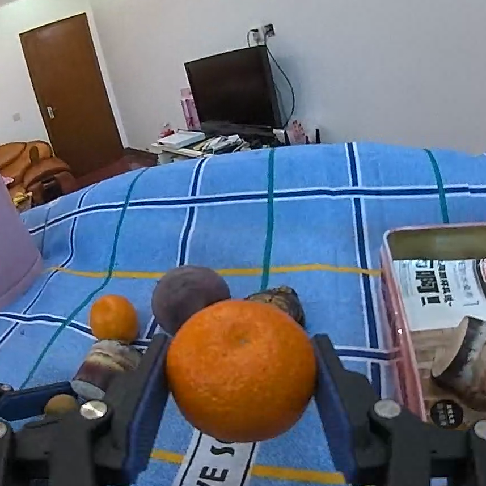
Input: In the real world, how wide is the big orange near [240, 362], in m?
Output: Around 0.044 meters, I'd say.
Input: Which lies at the greater depth: the TV near [234, 88] or the purple fruit near [184, 291]?
Output: The farther one is the TV.
